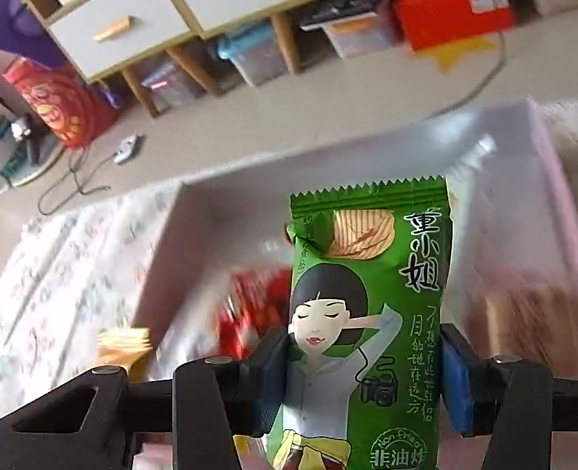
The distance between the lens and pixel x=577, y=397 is 0.077 m.
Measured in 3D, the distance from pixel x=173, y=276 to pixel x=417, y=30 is 0.814 m.
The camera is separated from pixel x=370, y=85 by 0.992 m.
